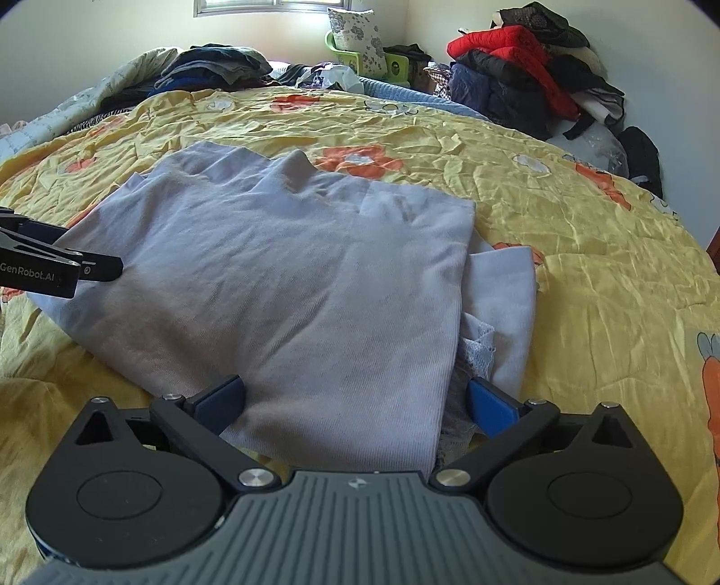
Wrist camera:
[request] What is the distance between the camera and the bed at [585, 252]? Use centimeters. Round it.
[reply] Approx. 26 cm.
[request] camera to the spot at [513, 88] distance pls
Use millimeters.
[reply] Approx. 1070 mm.
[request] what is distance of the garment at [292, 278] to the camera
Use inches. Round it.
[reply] Approx. 8 in.
